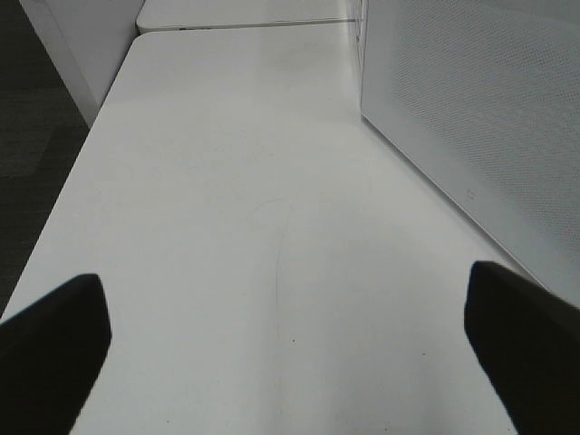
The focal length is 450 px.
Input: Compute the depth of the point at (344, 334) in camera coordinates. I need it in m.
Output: ~0.38 m
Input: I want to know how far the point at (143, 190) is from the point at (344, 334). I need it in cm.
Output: ~27 cm
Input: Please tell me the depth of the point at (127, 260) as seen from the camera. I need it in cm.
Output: ~44 cm
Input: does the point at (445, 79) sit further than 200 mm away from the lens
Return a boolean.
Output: True
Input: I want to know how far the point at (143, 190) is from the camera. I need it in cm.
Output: ~50 cm
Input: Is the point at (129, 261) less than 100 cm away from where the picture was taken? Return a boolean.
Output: True
